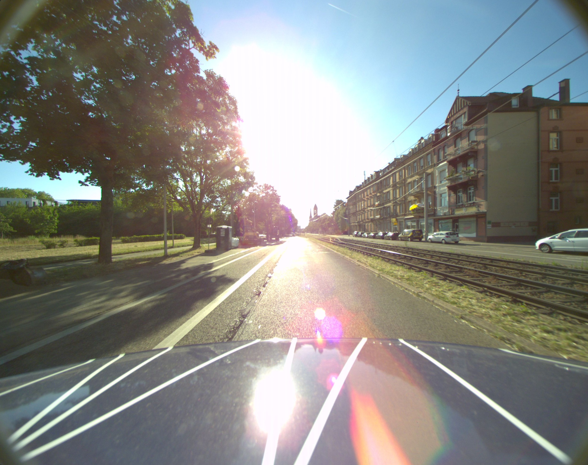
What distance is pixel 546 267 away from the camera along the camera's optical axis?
8.56 meters

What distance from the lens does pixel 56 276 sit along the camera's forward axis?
7.97 meters

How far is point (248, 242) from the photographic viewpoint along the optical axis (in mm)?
30270

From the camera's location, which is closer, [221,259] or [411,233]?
[221,259]

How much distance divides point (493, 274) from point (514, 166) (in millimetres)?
25552

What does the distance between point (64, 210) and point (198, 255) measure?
8334 cm

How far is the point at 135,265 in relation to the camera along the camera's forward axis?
1066 cm

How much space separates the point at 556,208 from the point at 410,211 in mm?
18626

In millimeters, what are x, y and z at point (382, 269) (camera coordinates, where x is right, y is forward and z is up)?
(3625, 8538, -1421)

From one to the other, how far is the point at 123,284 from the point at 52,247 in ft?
52.8

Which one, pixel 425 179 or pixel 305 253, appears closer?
pixel 305 253

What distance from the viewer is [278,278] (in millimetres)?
7634

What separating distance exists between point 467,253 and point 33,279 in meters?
22.5

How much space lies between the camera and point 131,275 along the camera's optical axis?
871 cm

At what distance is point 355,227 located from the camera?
78.4 metres

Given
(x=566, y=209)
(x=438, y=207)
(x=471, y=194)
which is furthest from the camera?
(x=438, y=207)

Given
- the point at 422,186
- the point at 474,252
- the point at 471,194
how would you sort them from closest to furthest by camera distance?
the point at 474,252 → the point at 471,194 → the point at 422,186

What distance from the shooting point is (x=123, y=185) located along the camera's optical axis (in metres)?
11.1

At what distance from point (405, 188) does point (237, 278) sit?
142 ft

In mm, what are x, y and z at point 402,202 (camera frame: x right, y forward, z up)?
(22330, 42909, 6718)

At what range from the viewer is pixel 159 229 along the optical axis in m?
70.8

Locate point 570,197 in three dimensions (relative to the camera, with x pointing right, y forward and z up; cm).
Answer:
(3113, 2338, 417)
